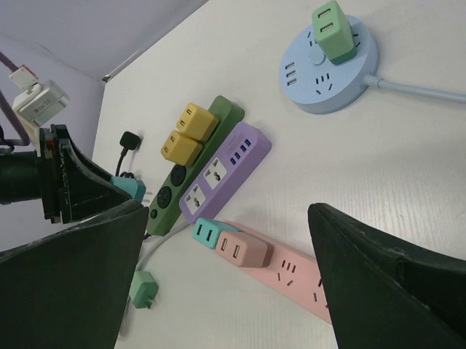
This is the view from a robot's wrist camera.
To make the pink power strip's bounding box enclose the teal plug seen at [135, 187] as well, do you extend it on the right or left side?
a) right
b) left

b) left

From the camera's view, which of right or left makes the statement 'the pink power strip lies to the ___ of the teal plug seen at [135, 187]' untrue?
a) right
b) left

b) left

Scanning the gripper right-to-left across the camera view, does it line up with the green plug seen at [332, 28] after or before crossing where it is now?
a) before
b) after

a) before

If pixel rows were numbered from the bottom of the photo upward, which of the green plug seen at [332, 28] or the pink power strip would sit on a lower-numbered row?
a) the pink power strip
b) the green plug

a) the pink power strip

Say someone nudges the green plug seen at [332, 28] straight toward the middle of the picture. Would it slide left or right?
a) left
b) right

a) left

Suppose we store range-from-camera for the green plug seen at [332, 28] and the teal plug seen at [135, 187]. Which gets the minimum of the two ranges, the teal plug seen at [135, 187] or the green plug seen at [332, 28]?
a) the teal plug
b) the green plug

b) the green plug

